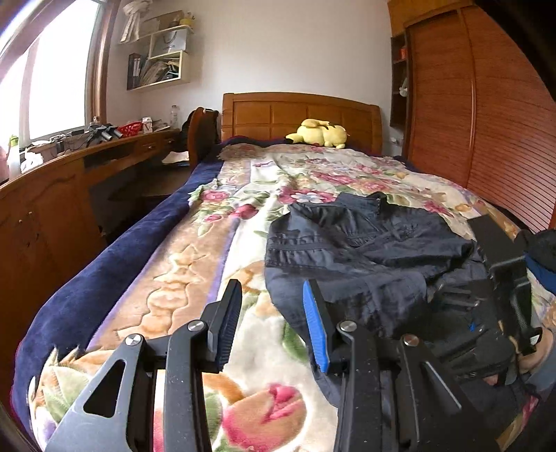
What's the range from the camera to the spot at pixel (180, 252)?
about 39.4 centimetres

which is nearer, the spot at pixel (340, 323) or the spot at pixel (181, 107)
the spot at pixel (340, 323)

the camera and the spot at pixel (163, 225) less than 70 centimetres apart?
yes

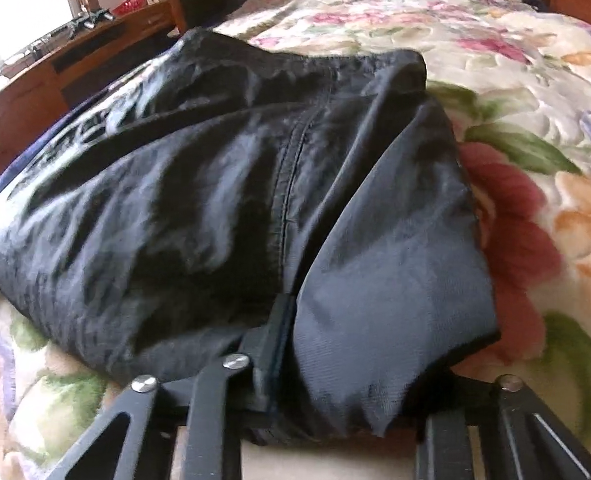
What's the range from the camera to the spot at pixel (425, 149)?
about 12.7 centimetres

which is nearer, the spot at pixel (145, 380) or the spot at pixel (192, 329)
the spot at pixel (145, 380)

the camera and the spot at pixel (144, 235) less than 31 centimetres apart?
yes

